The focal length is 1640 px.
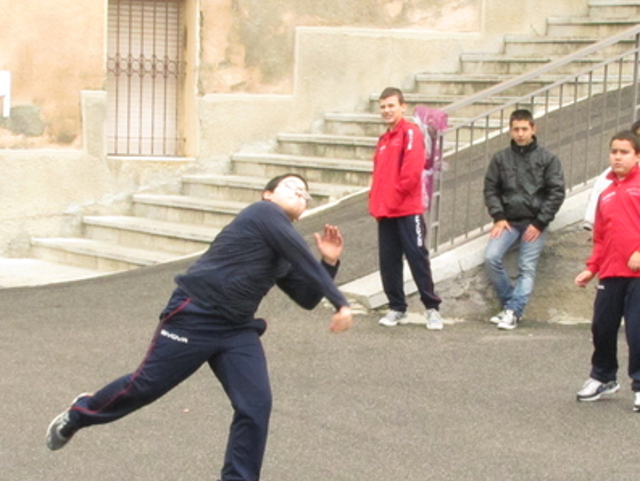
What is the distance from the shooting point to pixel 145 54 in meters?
18.2

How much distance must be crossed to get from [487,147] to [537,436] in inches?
209

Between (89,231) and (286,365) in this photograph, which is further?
(89,231)

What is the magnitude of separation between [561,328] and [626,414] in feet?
11.1

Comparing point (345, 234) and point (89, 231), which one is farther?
point (89, 231)

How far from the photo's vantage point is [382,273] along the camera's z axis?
12.6 m

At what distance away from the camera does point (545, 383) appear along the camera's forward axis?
10443 mm

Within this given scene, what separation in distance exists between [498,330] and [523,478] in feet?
16.2

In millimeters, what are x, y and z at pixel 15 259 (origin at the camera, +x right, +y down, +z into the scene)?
(-3200, 197, 17261)

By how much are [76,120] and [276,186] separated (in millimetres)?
10436

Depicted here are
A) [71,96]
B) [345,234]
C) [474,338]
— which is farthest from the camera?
[71,96]

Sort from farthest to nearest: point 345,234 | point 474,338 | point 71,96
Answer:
1. point 71,96
2. point 345,234
3. point 474,338

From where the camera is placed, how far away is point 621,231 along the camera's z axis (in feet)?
31.4

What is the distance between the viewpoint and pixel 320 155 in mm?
17696

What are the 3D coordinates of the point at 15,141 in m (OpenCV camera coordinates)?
(-3.18, -1.03, 17.20)

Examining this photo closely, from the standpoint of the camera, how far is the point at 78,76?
17345mm

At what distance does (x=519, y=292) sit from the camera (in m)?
12.7

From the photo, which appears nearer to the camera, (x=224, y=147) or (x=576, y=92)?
(x=576, y=92)

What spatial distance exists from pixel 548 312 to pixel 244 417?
6685 mm

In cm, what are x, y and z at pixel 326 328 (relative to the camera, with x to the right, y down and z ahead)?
(5, 66, 1231)

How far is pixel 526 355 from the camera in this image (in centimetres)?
1146

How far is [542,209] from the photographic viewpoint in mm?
12561

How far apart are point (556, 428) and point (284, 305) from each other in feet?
14.3
